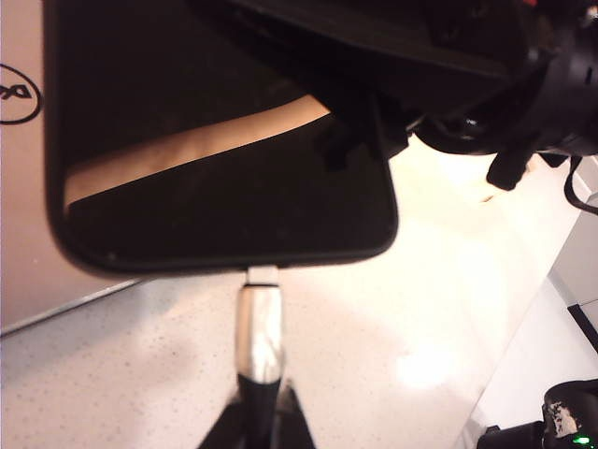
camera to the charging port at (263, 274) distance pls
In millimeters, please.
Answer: 92 millimeters
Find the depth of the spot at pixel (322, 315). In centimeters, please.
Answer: 29.5 centimeters
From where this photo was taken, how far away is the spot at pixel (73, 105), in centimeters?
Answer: 8.2 centimeters
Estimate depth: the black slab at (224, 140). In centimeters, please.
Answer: 9.5 centimeters
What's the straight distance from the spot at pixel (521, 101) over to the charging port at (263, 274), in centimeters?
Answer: 11.2 centimeters
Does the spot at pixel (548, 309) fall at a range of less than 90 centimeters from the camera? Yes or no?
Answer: No
